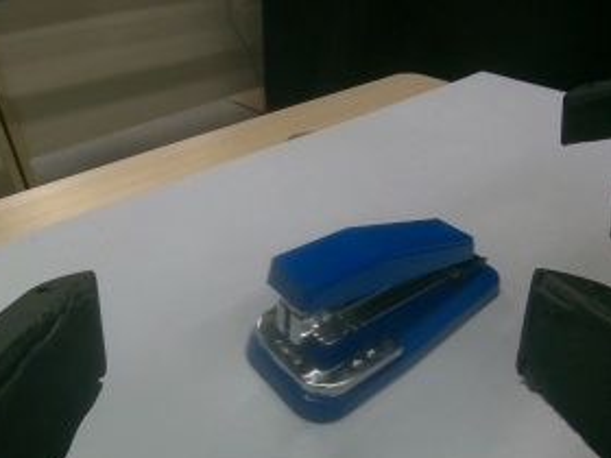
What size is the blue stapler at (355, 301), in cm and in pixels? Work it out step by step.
Actual span ≈ 11.5 cm
Opposite edges: (259, 374), (453, 228)
Apparent span = √((453 − 259)² + (374 − 228)²) = 243 px
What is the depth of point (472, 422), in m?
0.19
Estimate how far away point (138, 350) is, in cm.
22.2
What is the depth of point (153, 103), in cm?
152.6
